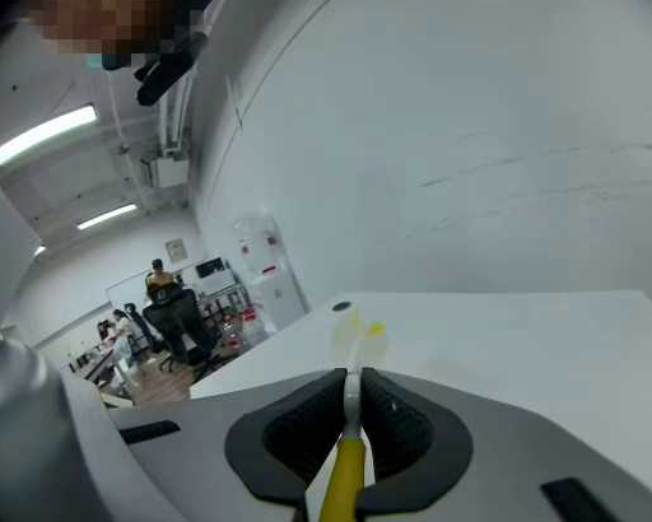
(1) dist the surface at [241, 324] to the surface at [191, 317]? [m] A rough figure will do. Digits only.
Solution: 0.7
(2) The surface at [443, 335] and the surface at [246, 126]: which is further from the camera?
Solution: surface at [246, 126]
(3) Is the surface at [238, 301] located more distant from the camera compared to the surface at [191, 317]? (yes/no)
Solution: yes
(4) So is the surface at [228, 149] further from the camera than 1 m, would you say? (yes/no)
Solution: yes
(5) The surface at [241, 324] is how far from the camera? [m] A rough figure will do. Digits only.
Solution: 2.1
